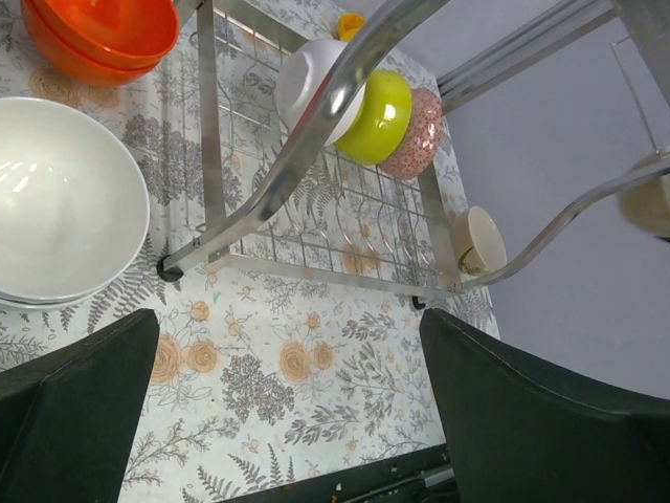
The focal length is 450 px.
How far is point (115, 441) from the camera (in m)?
0.112
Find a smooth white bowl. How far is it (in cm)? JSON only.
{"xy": [29, 194], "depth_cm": 28.9}
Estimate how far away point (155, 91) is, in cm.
43.9
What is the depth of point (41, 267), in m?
0.273
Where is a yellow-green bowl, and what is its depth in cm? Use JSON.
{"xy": [369, 141], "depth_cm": 49.5}
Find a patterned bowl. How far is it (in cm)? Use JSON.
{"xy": [411, 156], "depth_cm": 53.6}
